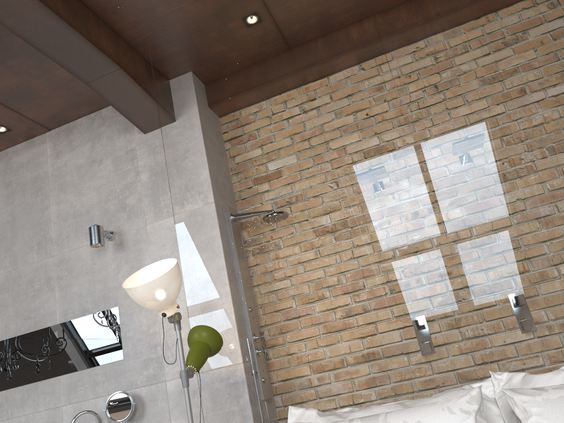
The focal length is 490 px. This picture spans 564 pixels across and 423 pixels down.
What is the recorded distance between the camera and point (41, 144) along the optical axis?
4.22m

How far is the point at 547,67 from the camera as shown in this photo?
2361 mm

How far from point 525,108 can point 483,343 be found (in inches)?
44.6

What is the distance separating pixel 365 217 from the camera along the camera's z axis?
97.2 inches

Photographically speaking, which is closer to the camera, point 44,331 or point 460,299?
point 460,299

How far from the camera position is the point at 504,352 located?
6.95 ft

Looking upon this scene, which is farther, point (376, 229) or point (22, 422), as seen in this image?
point (22, 422)

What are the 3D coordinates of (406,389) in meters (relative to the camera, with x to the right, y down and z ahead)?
(0.56, 0.81, 2.21)

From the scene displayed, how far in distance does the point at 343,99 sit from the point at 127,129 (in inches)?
80.1

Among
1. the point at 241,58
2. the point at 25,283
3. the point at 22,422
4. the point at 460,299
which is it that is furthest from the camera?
the point at 25,283

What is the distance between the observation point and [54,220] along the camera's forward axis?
3965 millimetres

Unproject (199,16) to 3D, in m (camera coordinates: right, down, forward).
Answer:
(-0.53, -1.26, 3.16)

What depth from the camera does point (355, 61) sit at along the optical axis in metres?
2.71

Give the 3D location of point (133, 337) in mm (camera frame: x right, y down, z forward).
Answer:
(-1055, 891, 3459)

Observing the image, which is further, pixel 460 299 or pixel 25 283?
pixel 25 283

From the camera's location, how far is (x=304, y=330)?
243 centimetres

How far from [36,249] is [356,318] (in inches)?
112

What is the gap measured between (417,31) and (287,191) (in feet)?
3.65

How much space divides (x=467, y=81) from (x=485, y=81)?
9 cm

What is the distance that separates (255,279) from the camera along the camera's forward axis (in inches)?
102

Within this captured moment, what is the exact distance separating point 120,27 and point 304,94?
1.44m

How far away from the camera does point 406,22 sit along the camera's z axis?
2667 millimetres

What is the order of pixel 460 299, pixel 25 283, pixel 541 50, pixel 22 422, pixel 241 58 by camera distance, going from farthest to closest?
1. pixel 25 283
2. pixel 22 422
3. pixel 241 58
4. pixel 541 50
5. pixel 460 299
